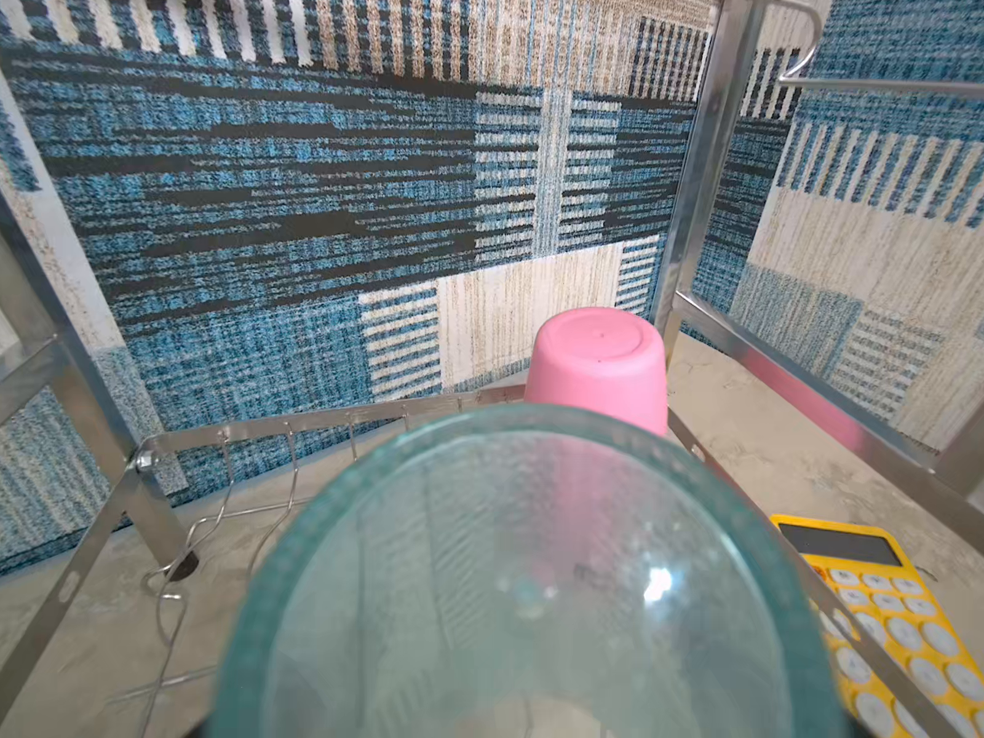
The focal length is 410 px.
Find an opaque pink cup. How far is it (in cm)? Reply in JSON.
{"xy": [599, 370], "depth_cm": 17.2}
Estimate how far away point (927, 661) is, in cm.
22.4
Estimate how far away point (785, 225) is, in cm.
47.1
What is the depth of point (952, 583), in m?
0.28
